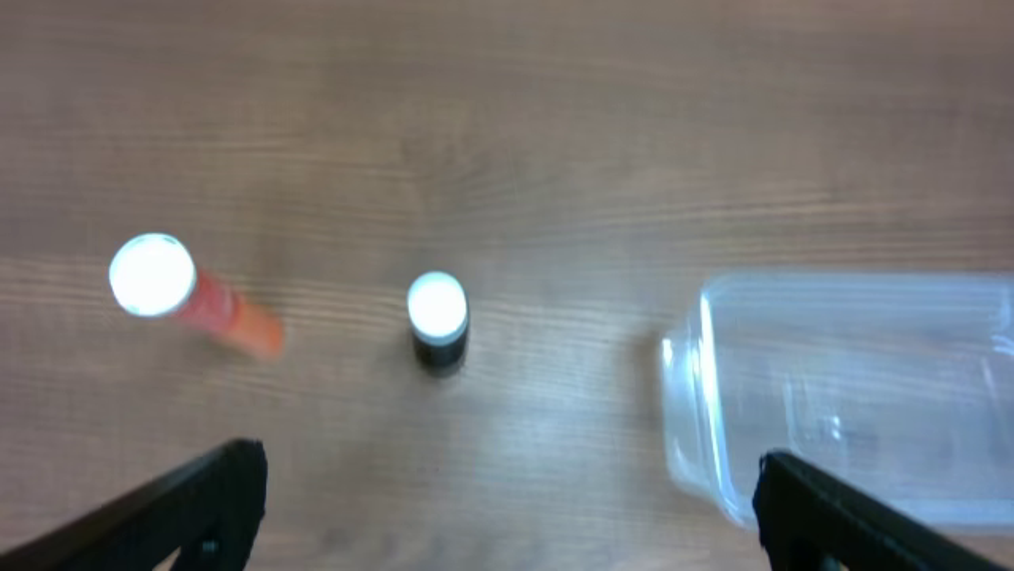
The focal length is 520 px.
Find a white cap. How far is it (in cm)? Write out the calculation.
Position in the image: (152, 270)
Edge pixels: (133, 238), (170, 311)
Span in the image = sqrt((170 - 133)^2 + (311 - 238)^2) = 82 px
Physical span: about 3.9 cm
Depth = focal length * physical span / span in the image = 520 * 3.9 / 82 = 24.7 cm
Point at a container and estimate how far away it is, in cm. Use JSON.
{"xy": [846, 367], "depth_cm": 38.1}
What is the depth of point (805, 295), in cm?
39.7
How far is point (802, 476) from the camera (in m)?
0.08
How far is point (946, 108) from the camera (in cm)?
46.2
